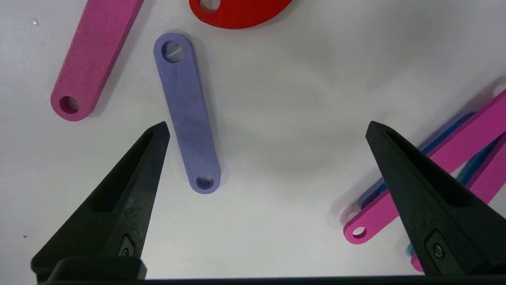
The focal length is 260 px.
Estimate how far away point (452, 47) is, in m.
0.14
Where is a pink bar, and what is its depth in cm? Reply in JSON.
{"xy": [94, 56], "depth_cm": 11.7}
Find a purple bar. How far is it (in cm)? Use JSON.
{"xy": [186, 115], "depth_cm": 13.1}
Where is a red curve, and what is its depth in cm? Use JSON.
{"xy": [237, 12], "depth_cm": 11.6}
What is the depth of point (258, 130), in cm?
14.4
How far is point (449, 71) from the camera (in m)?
0.14
